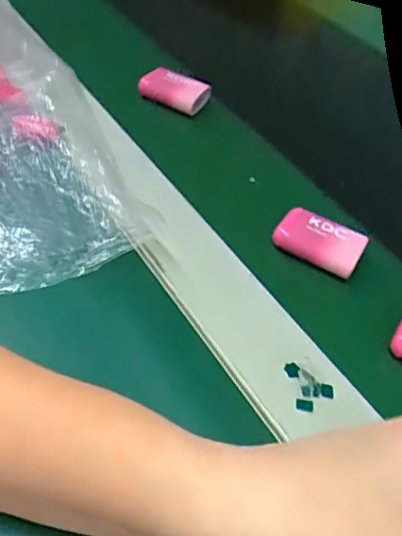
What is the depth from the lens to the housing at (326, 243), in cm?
33.1
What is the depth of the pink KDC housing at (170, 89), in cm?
43.6
